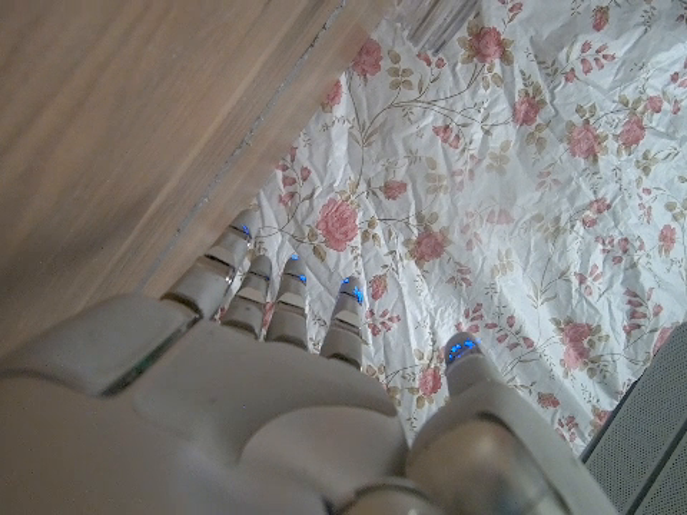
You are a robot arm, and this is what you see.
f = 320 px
The point at <584, 158> sits 24 in from the camera.
The z-distance from the camera to the point at <75, 289> is 7 in.
Going straight from the point at <358, 258> to the point at <417, 394> covers 10 in.
distance from the point at <75, 289> to the point at <22, 239> is roughly 3 in
The point at <584, 158> and the point at <219, 206> are 25 in apart.
From the camera's viewpoint, the closer of the point at <417, 394> and the point at <22, 239> is the point at <22, 239>.
